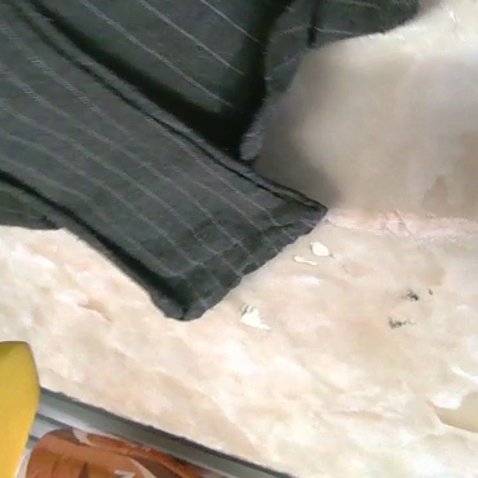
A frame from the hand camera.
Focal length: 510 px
Q: Would moving the bottle at (102, 460) left or right bring it to the horizontal centre of the image?
A: Right.
Q: From the camera's view, is the cuff at (167, 234) to the left of my hand?
A: Yes.
Q: As the frame is displayed, does the cuff at (167, 234) sit down or up from the bottle at (102, 460)?
A: Up.
Q: If the gripper were moved 6.9 centimetres forward, would its fingertips pass beyond the bottle at (102, 460)?
A: No.
